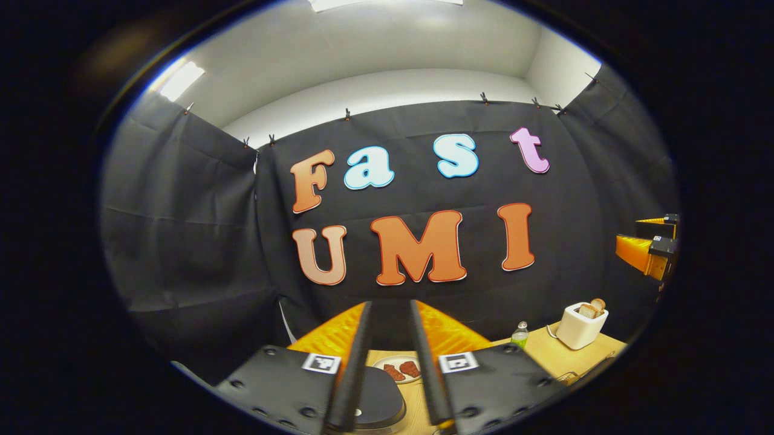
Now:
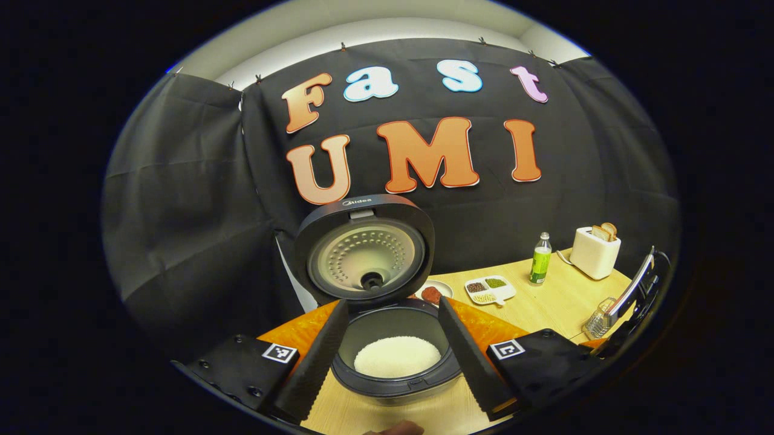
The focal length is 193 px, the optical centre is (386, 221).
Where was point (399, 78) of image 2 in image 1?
[396, 163]
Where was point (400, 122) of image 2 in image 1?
[392, 218]
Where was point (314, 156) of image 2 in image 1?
[316, 241]
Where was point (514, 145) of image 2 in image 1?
[506, 234]
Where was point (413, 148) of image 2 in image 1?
[404, 246]
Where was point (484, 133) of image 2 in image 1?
[475, 225]
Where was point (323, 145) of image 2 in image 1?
[323, 232]
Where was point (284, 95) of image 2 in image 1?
[292, 169]
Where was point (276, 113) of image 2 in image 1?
[285, 186]
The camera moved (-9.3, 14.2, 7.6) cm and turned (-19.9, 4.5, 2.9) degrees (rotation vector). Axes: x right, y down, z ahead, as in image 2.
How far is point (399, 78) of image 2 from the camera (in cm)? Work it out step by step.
In image 1: (396, 163)
Lens distortion: too large to triangulate
Depth ≈ 60.5 cm
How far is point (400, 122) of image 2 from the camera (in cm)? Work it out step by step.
In image 1: (392, 218)
Lens distortion: too large to triangulate
Depth ≈ 65.9 cm
